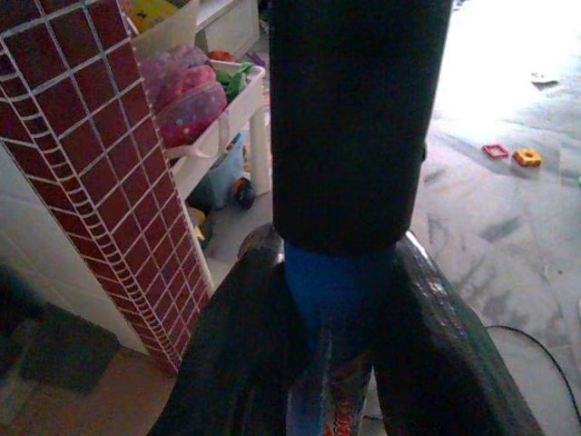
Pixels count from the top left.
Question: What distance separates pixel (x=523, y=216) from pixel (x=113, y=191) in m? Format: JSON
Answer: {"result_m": 1.153}

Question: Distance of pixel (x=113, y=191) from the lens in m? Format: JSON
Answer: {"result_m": 0.466}

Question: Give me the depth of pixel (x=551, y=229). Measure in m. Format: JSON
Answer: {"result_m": 1.093}

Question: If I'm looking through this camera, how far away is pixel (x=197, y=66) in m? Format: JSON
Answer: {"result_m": 0.725}

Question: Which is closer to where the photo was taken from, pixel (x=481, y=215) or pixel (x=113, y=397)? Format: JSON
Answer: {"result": "pixel (x=113, y=397)"}

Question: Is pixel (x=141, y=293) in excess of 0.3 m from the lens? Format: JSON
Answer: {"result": true}

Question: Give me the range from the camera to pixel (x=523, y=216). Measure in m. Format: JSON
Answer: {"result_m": 1.127}

